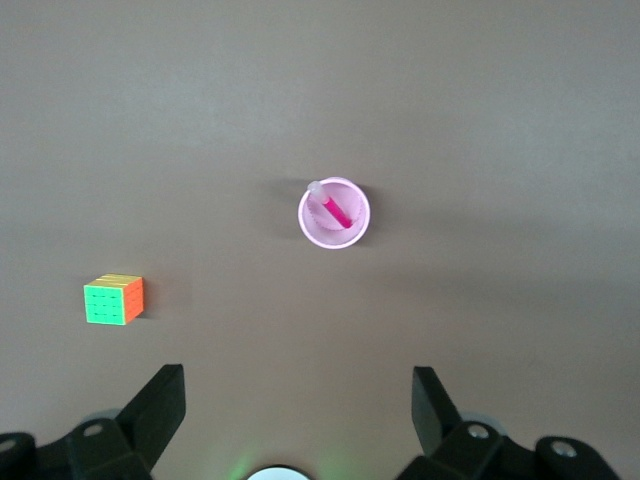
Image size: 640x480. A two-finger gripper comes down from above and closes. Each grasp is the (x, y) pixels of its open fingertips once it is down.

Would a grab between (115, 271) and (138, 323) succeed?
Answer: Yes

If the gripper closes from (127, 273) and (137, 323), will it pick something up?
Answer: Yes

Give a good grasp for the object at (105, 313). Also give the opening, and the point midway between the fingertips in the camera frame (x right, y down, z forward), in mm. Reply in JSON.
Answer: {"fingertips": [[95, 277], [136, 319]], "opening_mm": 90, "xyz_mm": [-323, 85, 602]}

